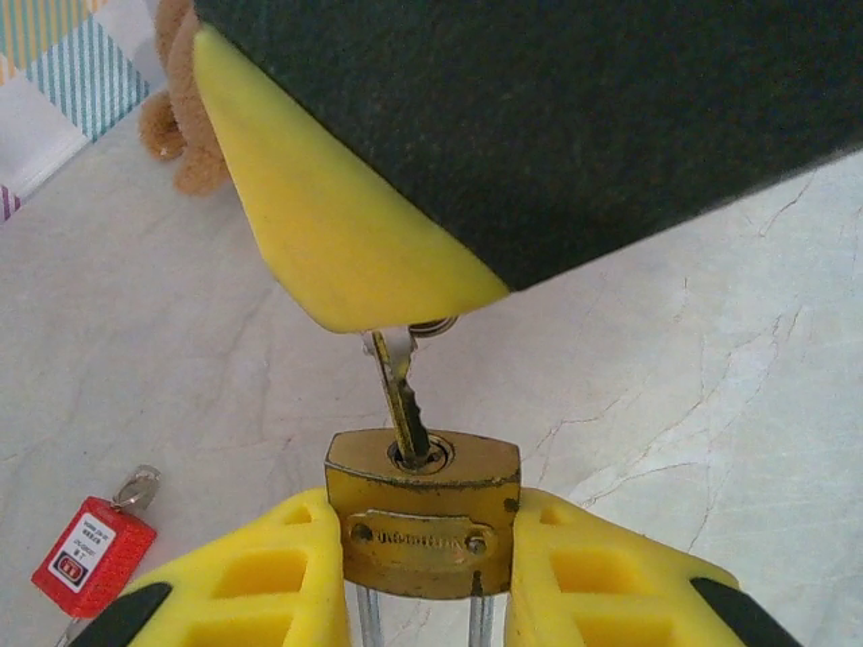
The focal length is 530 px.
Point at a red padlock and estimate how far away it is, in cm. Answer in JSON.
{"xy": [103, 545], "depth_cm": 25.9}
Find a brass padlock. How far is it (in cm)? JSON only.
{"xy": [426, 531], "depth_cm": 7.9}
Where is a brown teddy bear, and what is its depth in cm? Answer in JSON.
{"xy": [184, 121], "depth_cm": 34.7}
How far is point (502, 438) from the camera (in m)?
0.253
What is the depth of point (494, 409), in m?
0.262
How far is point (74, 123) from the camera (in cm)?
52.5
